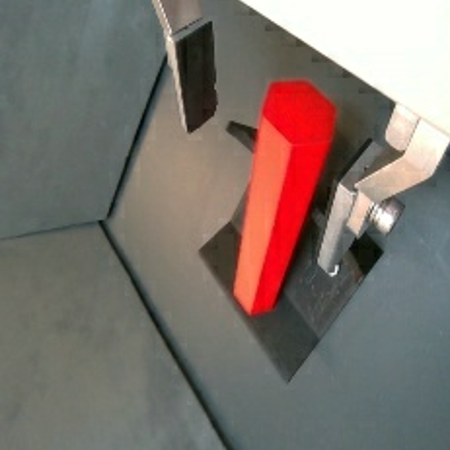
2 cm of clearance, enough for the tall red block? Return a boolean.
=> False
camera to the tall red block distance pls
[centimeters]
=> Roughly 14.9 cm from the viewpoint.
